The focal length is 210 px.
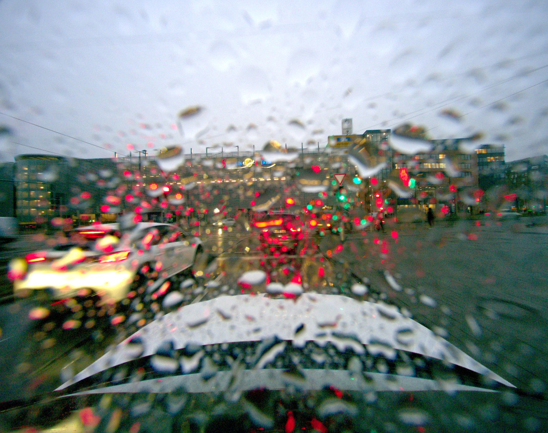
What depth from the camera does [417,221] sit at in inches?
1102

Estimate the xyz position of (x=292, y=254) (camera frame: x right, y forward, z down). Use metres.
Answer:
(0.59, 8.05, 1.53)

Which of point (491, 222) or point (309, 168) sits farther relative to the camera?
point (491, 222)

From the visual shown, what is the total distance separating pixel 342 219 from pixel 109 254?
17.0m

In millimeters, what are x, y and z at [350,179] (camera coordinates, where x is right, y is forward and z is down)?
(4282, 12111, -2067)

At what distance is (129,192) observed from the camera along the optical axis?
229 feet

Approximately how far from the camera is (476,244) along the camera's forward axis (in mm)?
7983

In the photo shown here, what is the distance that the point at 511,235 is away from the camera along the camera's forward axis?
10.2 meters

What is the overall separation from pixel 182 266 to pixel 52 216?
327ft

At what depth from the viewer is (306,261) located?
7.69 metres

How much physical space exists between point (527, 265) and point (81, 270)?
9.12m

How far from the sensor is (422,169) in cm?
7156

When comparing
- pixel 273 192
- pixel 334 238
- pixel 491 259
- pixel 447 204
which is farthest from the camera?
pixel 447 204

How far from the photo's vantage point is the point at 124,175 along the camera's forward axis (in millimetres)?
74327

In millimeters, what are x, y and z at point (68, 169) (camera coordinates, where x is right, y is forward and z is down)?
(-71567, 70086, -15431)

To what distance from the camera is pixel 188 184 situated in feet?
39.0

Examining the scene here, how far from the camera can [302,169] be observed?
12660 mm

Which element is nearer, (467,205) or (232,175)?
(232,175)

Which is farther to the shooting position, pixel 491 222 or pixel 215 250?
pixel 491 222

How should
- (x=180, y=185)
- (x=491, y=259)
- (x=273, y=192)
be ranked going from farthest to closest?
1. (x=273, y=192)
2. (x=180, y=185)
3. (x=491, y=259)

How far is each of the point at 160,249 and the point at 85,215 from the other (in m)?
100

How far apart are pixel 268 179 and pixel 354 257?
202ft

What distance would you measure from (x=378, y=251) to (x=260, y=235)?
4530 millimetres
